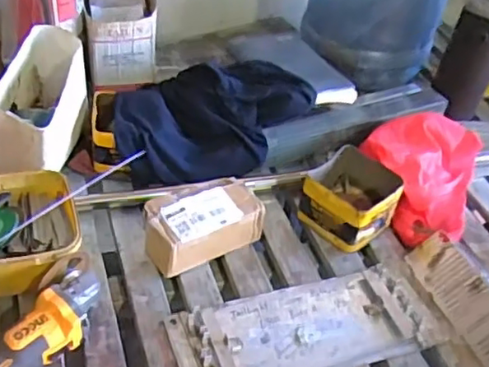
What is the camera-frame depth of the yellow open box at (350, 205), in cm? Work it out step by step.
Edge pixels: (309, 171), (389, 226)
Physical size across the view ≈ 15.3 cm
Apparent size = √((389 − 309)² + (226 − 171)²) = 97 px
Focal length ≈ 610 px
Distance = focal length × physical size / apparent size = 610 × 15.3 / 97 = 96.2 cm
